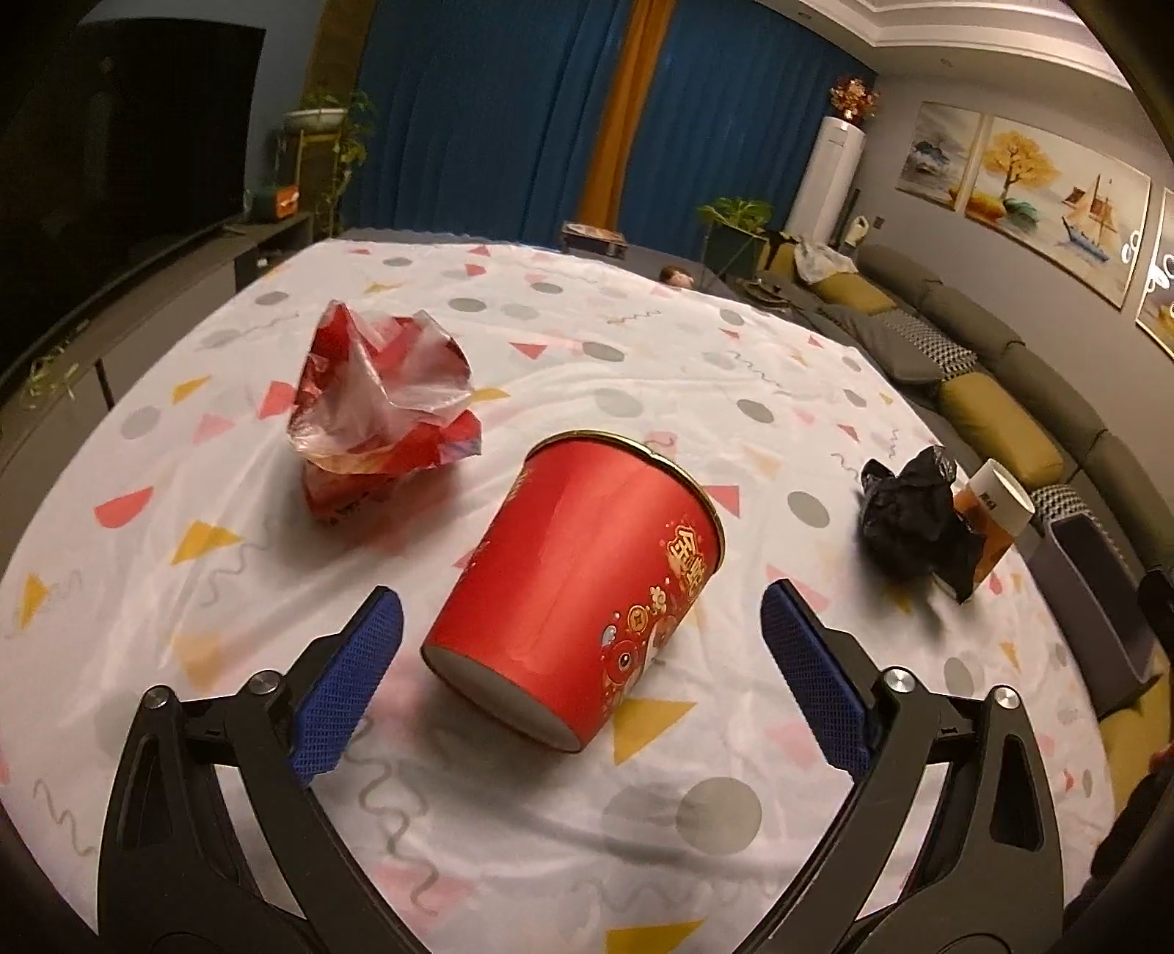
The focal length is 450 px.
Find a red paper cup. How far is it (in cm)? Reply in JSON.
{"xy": [605, 541], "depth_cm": 11.9}
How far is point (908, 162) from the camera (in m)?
1.904
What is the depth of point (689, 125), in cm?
237.1
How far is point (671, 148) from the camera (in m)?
2.486
